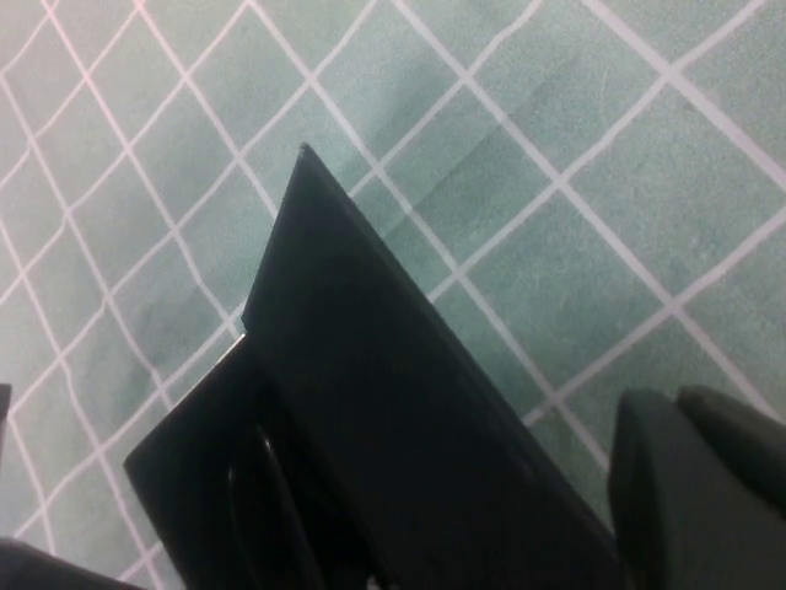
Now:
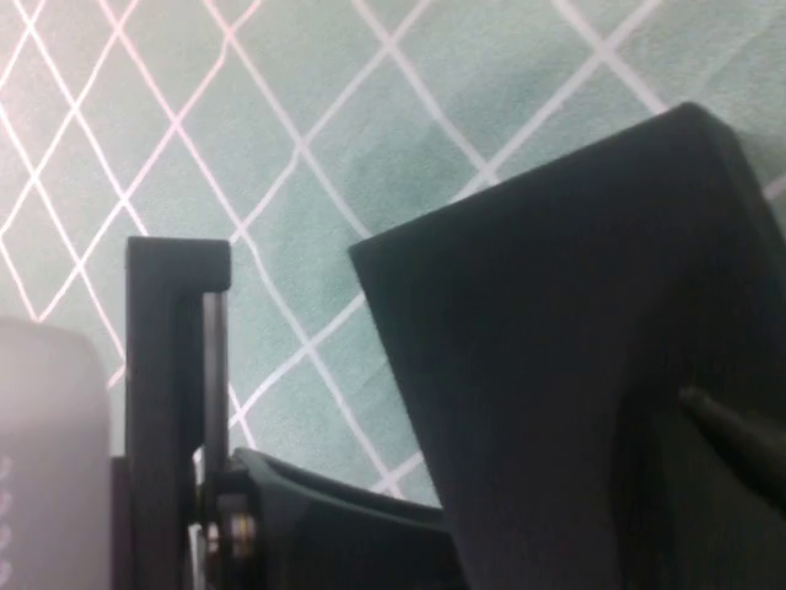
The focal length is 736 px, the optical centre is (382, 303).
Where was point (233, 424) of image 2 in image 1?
[36, 518]
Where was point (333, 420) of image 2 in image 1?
[111, 511]
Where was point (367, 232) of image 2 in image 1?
[148, 363]
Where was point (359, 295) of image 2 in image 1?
[138, 411]
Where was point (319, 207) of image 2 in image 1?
[117, 342]
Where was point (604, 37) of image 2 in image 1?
hidden
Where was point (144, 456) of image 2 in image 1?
out of view
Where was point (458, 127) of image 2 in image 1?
[211, 290]
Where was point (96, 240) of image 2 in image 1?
out of view
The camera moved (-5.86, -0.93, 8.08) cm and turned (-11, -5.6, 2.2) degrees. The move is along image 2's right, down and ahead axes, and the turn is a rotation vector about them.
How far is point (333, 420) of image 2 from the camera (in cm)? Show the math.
Same point in image 1: (111, 511)
Lens distortion: small
Corrected for the turn = (111, 511) rotated by (11, 5.6, -2.2) degrees = (203, 369)
Disparity in x = 203 - 333 = -130 px
Pixels from centre = 203 - 382 = -179 px
Depth = (focal length × move right - pixels from centre × move ahead) / disparity = (736 × (-5.86) - (-179) × 8.08) / (-130) = (-4312.96 - (-1446.32)) / (-130) = -2866.64 / (-130) = 22.1 cm
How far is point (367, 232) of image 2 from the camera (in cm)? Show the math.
Same point in image 1: (148, 363)
Lens distortion: small
Corrected for the turn = (148, 363) rotated by (11, 5.6, -2.2) degrees = (225, 229)
Disparity in x = 225 - 367 = -142 px
Pixels from centre = 225 - 382 = -157 px
Depth = (focal length × move right - pixels from centre × move ahead) / disparity = (736 × (-5.86) - (-157) × 8.08) / (-142) = (-4312.96 - (-1268.56)) / (-142) = -3044.4 / (-142) = 21.4 cm
